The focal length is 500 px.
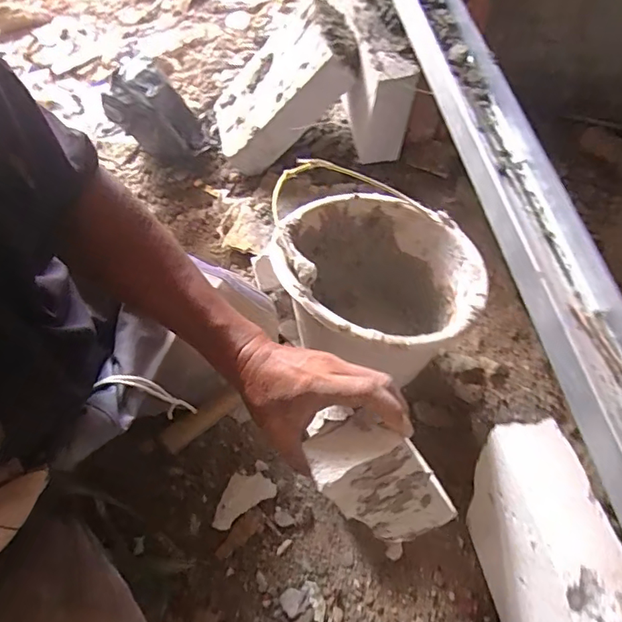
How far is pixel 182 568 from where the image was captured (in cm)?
63.3

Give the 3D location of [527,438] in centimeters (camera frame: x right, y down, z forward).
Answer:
(23.2, 13.6, 53.7)

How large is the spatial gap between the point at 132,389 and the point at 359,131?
2.030ft

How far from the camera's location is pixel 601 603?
17.50 inches

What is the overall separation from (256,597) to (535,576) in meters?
0.33

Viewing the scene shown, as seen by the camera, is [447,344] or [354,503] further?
[447,344]

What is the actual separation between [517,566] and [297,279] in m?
0.40

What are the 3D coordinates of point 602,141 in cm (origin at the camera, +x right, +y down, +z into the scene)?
(57.7, -33.5, 99.0)

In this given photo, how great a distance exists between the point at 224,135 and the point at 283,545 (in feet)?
2.37

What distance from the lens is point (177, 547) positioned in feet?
2.10

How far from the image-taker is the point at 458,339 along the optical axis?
2.572 ft

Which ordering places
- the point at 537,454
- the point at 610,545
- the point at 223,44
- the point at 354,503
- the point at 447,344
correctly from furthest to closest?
the point at 223,44, the point at 447,344, the point at 537,454, the point at 610,545, the point at 354,503

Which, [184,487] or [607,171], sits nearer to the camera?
[184,487]

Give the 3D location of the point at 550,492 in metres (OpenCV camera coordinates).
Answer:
(0.240, 0.182, 0.502)

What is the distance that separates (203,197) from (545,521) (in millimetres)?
760

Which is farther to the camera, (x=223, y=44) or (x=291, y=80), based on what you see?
(x=223, y=44)

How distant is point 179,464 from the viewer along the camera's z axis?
69.8 centimetres

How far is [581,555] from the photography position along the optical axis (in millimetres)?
467

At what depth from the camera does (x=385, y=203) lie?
0.72 meters

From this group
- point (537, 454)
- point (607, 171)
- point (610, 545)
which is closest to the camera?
point (610, 545)

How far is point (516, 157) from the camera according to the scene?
1.814ft

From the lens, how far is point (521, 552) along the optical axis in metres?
0.53

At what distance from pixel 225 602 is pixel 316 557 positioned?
0.403 ft
